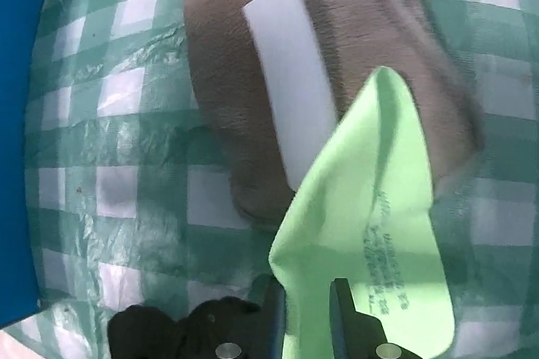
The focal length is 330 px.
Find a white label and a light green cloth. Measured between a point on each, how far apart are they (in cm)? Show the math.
White label: pixel (289, 76), depth ≈ 9.5 cm
Light green cloth: pixel (362, 202), depth ≈ 11.6 cm
Difference in the image plane ≈ 4.6 cm
Depth difference = 11.6 - 9.5 = 2.1 cm
Total distance = √(difference in the image plane² + depth difference²) = √(4.6² + 2.1²) = 5.1 cm
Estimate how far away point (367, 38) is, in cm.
10.2
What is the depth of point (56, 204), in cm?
17.6
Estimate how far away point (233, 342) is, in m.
0.08
